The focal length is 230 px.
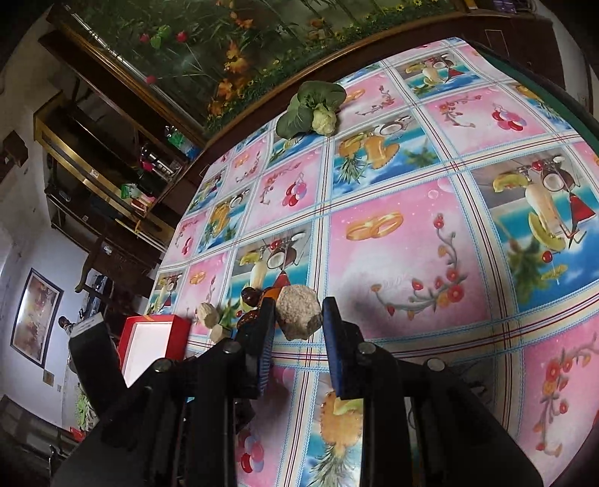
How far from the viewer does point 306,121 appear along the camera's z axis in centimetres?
32.0

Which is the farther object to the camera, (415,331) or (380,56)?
(380,56)

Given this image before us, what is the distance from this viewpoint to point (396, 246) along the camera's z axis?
0.553 feet

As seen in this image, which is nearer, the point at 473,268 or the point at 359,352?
the point at 359,352

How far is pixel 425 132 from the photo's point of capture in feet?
0.681

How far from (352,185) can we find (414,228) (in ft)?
0.307

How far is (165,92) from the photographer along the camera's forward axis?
3.463 ft

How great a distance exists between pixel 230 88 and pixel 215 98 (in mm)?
136

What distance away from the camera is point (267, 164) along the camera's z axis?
1.351ft

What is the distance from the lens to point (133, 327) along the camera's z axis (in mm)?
403

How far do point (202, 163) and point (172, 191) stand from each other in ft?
1.079

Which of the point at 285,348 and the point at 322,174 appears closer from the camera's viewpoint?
the point at 285,348

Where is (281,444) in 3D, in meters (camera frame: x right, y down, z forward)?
(-0.012, 0.154, 0.130)

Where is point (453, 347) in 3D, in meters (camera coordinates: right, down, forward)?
(0.094, 0.061, 0.106)

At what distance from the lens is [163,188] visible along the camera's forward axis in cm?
156.8

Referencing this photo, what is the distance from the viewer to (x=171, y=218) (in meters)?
2.042

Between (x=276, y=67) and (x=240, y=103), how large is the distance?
302mm
